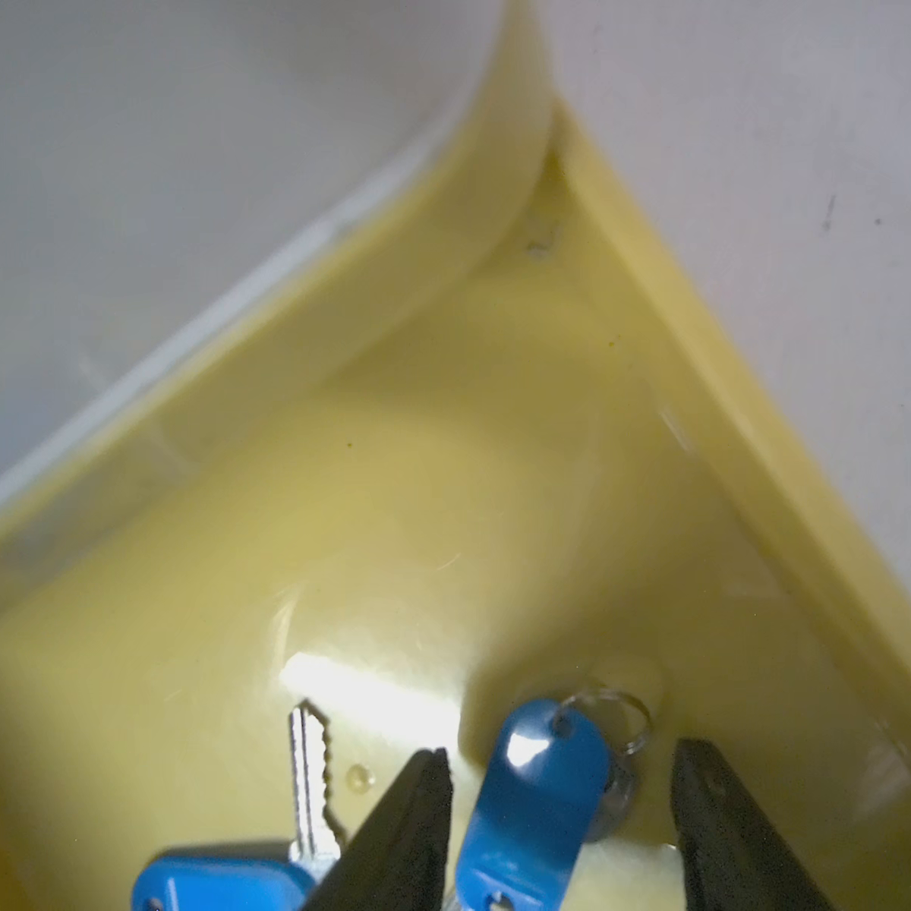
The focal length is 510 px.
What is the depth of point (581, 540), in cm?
9.9
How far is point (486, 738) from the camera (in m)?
0.102
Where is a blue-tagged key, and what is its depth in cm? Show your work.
Location: (549, 767)
Edge pixels: (479, 794), (588, 830)
Size in pixels = sqrt((588 - 479)^2 + (830 - 794)^2) = 115 px
Real size: about 2.1 cm
Depth = focal length * real size / size in pixels = 510 * 2.1 / 115 = 9.3 cm
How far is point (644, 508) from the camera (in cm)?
9.8
